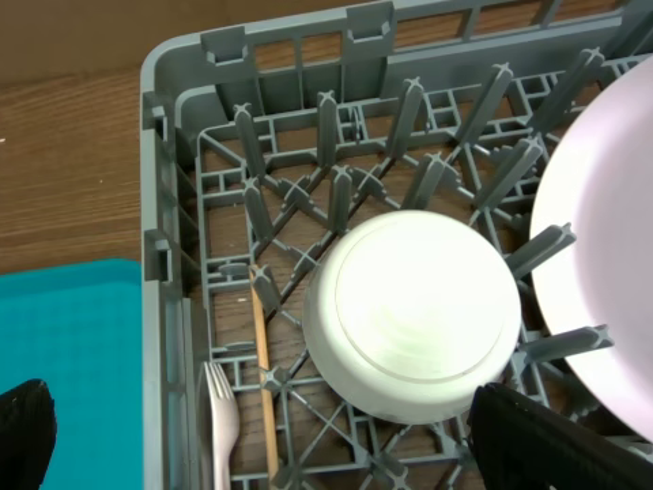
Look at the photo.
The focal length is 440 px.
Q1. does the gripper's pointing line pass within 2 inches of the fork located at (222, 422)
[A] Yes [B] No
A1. B

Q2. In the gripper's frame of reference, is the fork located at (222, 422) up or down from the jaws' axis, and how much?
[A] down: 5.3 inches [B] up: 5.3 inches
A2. A

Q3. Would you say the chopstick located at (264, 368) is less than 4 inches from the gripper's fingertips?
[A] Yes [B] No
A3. B

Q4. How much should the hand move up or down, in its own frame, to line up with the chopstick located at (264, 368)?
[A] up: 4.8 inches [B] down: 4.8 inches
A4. B

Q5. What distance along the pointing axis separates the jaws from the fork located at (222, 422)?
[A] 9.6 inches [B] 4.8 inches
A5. B

